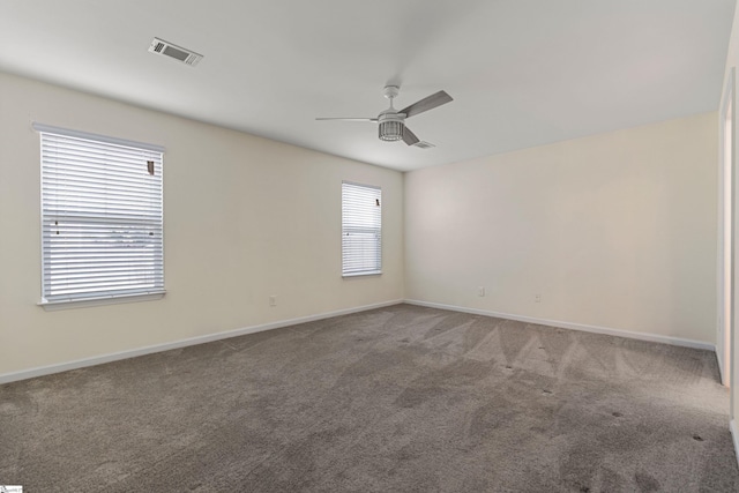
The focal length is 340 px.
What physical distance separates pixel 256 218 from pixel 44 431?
2888 mm

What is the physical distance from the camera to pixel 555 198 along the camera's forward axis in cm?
478

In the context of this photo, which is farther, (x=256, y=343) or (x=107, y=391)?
(x=256, y=343)

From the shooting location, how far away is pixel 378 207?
6242mm

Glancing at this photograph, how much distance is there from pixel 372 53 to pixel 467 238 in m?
3.82

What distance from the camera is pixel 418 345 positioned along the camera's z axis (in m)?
3.93

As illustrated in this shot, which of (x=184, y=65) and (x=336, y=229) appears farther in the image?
(x=336, y=229)

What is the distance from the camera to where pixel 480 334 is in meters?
4.39

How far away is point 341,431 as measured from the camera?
214cm

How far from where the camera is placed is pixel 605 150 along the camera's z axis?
14.3 feet

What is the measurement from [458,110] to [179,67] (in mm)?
2625

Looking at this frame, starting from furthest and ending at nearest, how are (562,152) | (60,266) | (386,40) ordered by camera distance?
(562,152)
(60,266)
(386,40)

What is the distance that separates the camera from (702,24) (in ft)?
7.23

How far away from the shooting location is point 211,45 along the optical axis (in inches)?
96.3

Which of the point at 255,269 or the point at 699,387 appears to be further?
the point at 255,269

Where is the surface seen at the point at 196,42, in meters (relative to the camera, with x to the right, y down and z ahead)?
(-1.23, -1.45, 2.40)

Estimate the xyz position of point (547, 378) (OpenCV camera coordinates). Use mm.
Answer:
(1563, 1153, 2963)

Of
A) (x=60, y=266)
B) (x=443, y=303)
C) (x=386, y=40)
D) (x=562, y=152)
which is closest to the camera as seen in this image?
(x=386, y=40)

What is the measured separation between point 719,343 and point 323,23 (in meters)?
4.47

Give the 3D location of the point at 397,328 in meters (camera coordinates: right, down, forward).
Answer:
(0.39, 1.14, 4.70)

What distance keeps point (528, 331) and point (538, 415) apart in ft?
7.72

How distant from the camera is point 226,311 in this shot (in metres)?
4.23

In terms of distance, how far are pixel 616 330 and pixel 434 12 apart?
430 cm
